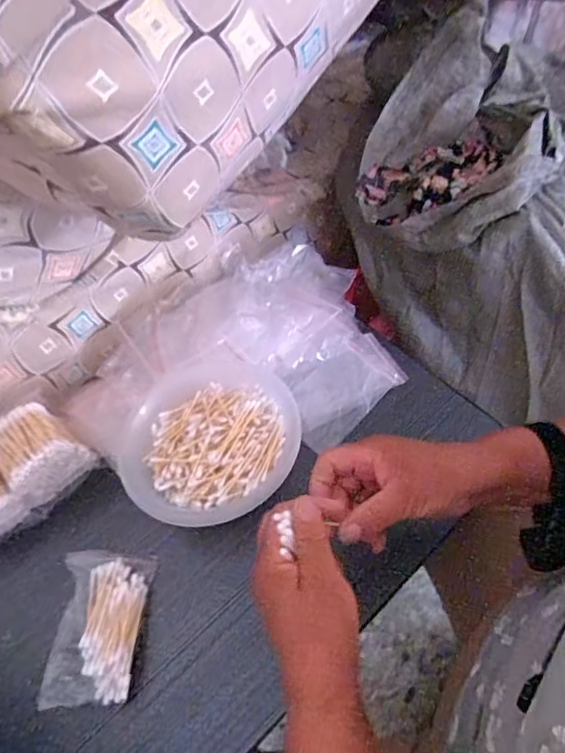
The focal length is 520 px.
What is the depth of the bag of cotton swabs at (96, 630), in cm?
44.7
